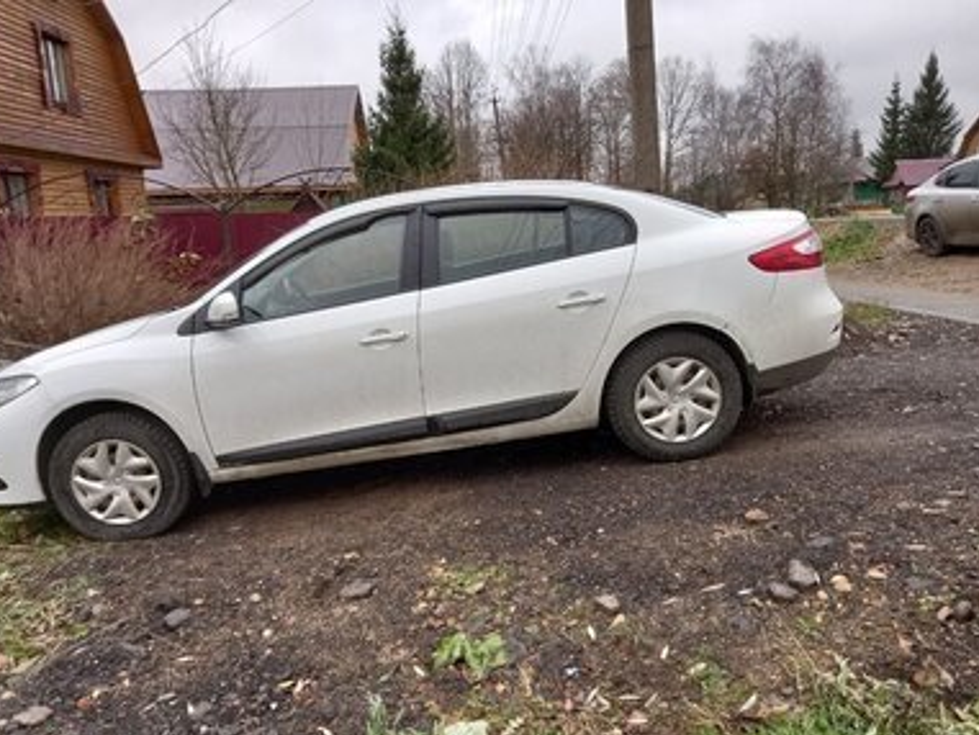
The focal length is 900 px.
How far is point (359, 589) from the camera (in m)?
3.775
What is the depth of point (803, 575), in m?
3.424
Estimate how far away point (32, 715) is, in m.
3.123
